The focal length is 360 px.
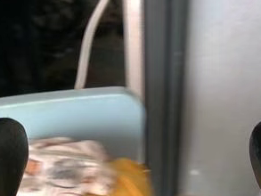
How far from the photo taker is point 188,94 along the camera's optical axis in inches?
32.67

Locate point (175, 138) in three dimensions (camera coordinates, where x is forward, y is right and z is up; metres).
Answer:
(0.854, 0.106, -0.096)

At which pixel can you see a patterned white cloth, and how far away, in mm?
(63, 170), 304 mm

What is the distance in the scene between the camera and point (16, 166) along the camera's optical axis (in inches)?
3.70

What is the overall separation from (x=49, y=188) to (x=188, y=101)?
587 millimetres

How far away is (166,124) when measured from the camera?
835 mm

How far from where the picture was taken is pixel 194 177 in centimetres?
87.1

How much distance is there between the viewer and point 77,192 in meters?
0.29

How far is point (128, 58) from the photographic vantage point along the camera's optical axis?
798mm

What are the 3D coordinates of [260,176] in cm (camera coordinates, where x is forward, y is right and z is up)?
(9.8, 3.5, -2.1)

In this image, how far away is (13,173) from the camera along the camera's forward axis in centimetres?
9.2

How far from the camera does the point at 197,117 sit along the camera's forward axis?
0.84 m
